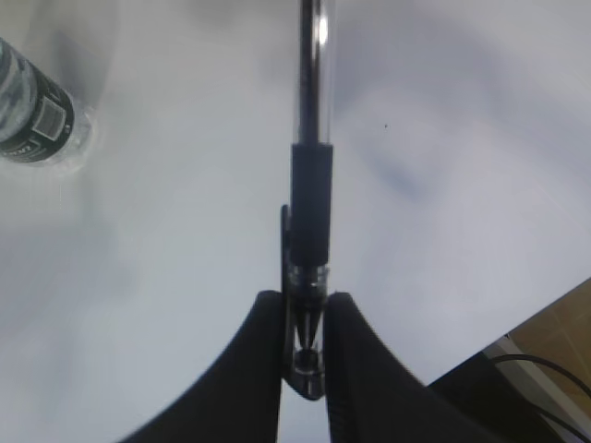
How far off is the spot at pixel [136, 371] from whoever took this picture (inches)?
12.6 inches
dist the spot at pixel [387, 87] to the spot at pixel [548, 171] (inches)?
5.6 inches
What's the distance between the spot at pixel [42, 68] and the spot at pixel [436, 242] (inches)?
12.4 inches
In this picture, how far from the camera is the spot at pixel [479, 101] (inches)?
14.0 inches
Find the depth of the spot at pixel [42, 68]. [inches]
13.0 inches
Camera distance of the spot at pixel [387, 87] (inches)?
13.8 inches
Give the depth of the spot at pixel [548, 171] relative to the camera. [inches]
14.0 inches
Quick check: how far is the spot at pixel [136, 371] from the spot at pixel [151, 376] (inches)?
0.4 inches
